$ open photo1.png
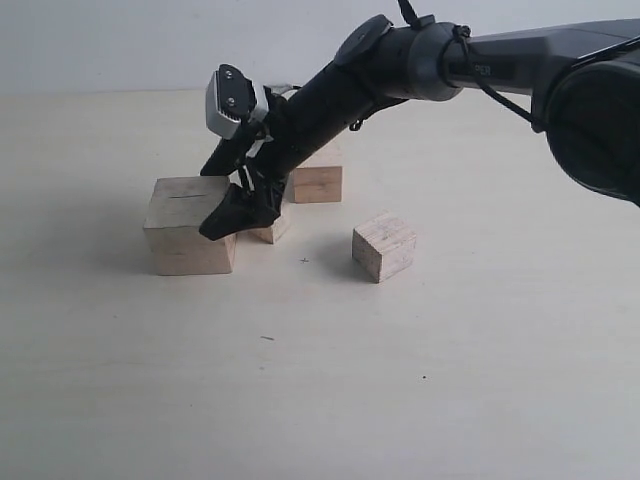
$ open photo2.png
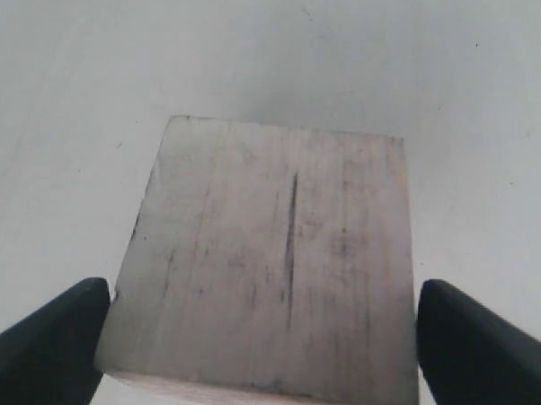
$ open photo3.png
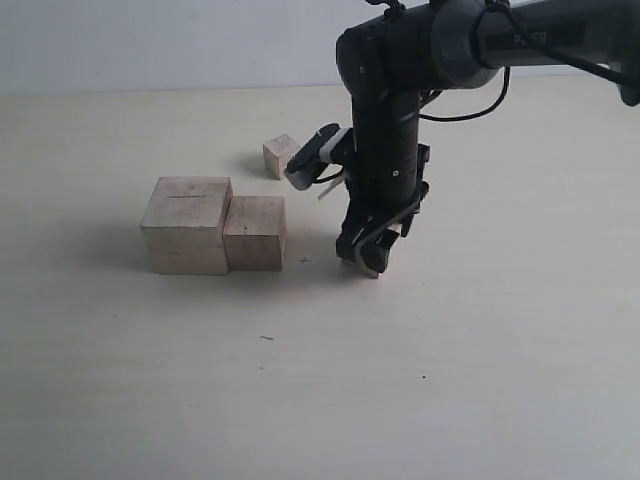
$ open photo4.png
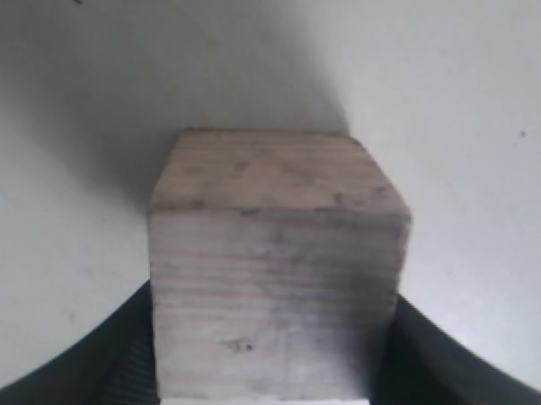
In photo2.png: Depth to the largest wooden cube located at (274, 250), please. Approximately 4.8 inches.
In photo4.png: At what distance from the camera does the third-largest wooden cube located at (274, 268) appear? Approximately 3.4 inches.
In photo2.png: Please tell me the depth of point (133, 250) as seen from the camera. Approximately 4.8 inches.
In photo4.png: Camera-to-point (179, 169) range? Approximately 3.8 inches.
